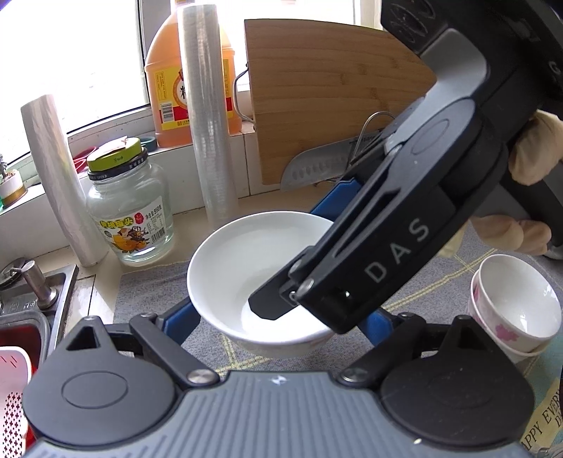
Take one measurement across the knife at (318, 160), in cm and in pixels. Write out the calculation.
Real span ~ 4.8 cm
Opposite edges: (315, 147), (324, 180)
Span in pixels = sqrt((324 - 315)**2 + (180 - 147)**2) = 34 px
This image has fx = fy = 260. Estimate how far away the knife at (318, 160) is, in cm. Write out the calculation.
Depth = focal length * real span / span in pixels = 260 * 4.8 / 34 = 36.7 cm
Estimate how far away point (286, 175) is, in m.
0.346
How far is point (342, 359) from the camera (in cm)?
20.1
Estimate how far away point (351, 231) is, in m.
0.071
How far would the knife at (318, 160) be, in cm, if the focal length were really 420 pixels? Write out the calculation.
Depth = focal length * real span / span in pixels = 420 * 4.8 / 34 = 59.3 cm
